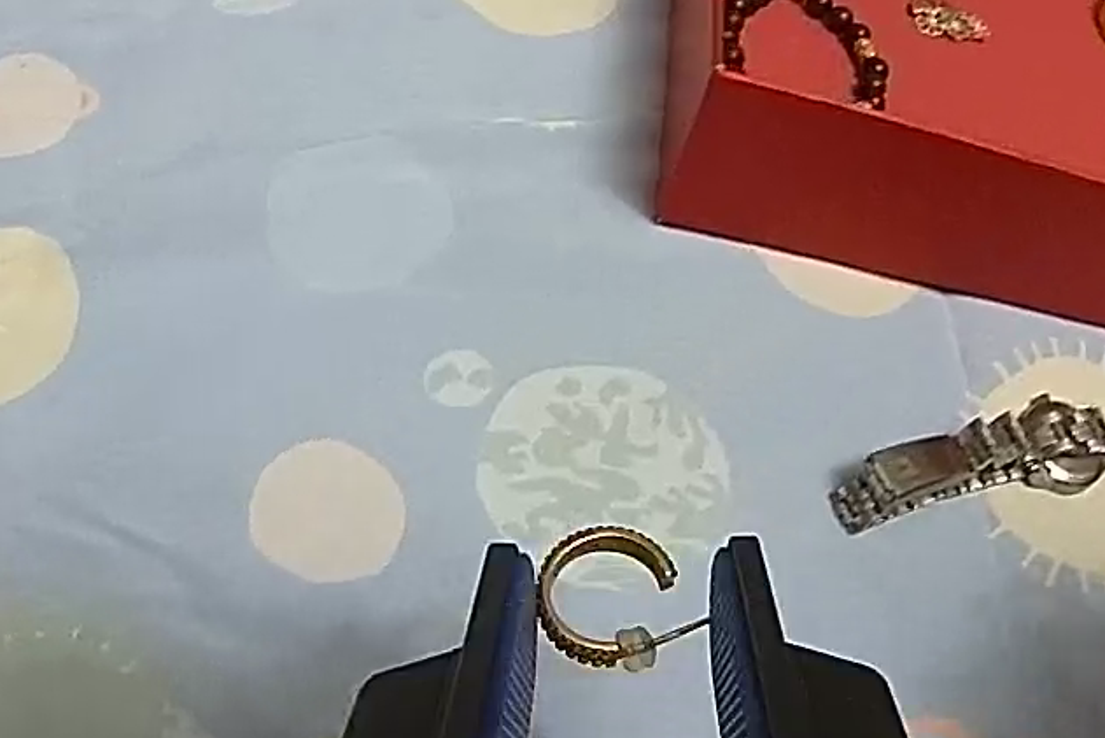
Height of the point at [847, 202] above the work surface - 23 mm.
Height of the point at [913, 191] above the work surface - 31 mm.
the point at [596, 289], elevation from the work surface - 0 mm.
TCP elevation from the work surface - 65 mm.
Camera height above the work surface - 189 mm.
